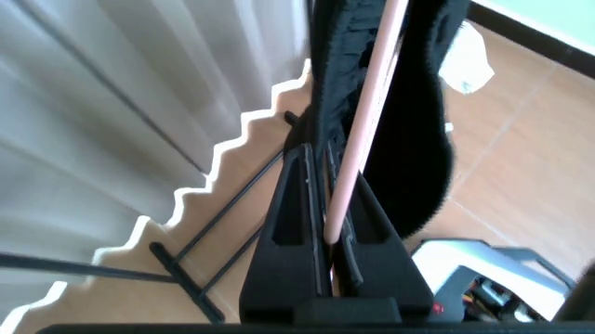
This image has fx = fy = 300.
the point at column 507, row 143 depth from viewpoint - 119.6 cm
depth at the point at column 95, row 104 - 76.0 cm
the point at column 154, row 162 distance from the point at column 95, row 104 - 31.6 cm
the point at column 194, row 303 distance from viewpoint - 109.5 cm
the point at column 138, row 65 depth - 79.6 cm
d(the point at column 510, row 23, the point at column 138, row 65) - 156.4 cm
camera depth of the point at column 154, row 162 - 104.1 cm
3D distance between the point at column 194, row 303 and the point at column 507, row 143 - 134.7 cm
